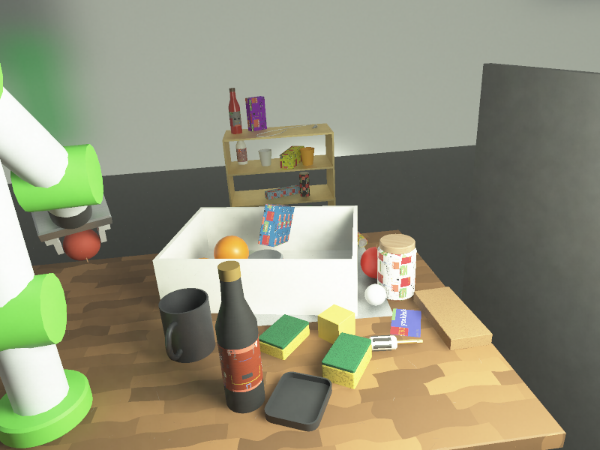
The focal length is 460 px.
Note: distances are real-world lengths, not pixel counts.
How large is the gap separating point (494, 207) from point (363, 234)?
1.119ft

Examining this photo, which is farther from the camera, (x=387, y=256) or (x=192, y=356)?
(x=387, y=256)

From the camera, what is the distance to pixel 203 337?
787 mm

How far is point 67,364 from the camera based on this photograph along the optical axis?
2.634 feet

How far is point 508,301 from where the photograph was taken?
1127mm

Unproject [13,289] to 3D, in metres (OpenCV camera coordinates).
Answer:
(-0.369, 0.082, 0.586)

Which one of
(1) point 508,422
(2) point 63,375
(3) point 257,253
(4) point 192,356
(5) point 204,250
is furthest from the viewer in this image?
(5) point 204,250

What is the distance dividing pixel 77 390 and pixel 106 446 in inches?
4.16

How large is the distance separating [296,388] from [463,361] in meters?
0.281

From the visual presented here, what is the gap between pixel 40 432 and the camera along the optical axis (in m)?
0.631

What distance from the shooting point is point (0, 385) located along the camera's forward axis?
762mm

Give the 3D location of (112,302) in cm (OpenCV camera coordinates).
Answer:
(-40.7, 16.9, 99.1)

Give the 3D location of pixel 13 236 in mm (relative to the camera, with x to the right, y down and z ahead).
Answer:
(-365, 15, 581)

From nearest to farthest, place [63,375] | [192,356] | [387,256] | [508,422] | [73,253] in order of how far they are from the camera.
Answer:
[508,422] < [63,375] < [192,356] < [387,256] < [73,253]

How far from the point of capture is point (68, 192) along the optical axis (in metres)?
0.706

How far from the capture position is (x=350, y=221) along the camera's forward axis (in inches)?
44.49

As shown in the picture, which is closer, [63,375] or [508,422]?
[508,422]

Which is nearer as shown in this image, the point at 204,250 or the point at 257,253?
the point at 257,253

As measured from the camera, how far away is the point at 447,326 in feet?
2.645

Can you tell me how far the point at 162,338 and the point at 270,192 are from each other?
166.9cm

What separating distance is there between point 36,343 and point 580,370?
947 millimetres

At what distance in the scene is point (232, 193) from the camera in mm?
2525

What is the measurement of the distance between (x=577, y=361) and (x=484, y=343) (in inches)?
10.09
